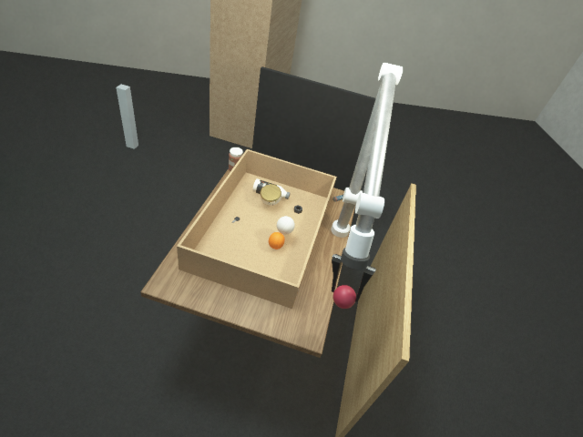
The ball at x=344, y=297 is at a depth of 1.04 meters.
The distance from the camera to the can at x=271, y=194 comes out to 1.47 meters.
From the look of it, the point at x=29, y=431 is 1.36 meters from the camera.
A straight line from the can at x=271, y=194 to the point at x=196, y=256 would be 0.44 meters long.
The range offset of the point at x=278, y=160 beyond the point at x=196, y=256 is 0.41 meters.
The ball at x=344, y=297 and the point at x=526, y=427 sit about 1.31 meters from each other.
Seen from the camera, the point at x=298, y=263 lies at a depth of 1.33 meters.
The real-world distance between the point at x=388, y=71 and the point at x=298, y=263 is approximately 0.70 meters.
